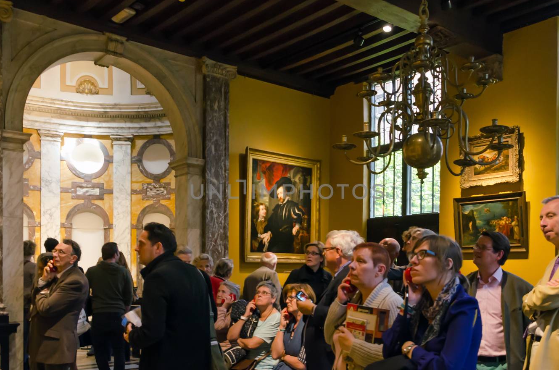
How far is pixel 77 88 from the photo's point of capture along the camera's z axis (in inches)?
546

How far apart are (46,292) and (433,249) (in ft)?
12.0

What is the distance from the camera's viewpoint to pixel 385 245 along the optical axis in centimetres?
497

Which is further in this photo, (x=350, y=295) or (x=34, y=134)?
(x=34, y=134)

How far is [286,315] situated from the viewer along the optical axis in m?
4.93

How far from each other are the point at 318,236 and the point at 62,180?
629cm

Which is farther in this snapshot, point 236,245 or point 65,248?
point 236,245

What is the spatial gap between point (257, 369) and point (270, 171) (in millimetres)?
5644

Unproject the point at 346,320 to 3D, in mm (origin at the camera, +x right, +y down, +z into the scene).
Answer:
(355, 718, 3147)

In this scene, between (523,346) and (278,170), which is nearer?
(523,346)

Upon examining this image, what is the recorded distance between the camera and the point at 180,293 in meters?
3.73

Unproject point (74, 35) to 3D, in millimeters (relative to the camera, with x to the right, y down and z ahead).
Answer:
(-2907, -2129, 8516)

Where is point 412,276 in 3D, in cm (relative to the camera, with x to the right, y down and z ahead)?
(63, 43, 280)

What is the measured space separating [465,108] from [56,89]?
9196 millimetres

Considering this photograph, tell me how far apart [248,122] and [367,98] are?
179 inches

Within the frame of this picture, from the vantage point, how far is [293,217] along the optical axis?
10877 mm

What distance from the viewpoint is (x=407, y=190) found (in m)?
10.5

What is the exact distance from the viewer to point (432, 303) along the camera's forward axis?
2801 millimetres

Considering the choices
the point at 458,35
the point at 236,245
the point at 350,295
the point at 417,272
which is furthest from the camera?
the point at 236,245

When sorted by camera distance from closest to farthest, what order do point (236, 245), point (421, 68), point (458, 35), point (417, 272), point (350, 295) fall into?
1. point (417, 272)
2. point (350, 295)
3. point (421, 68)
4. point (458, 35)
5. point (236, 245)

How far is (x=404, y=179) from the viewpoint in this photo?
1052 cm

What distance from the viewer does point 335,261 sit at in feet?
14.8

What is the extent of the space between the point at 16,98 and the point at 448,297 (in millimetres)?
6927
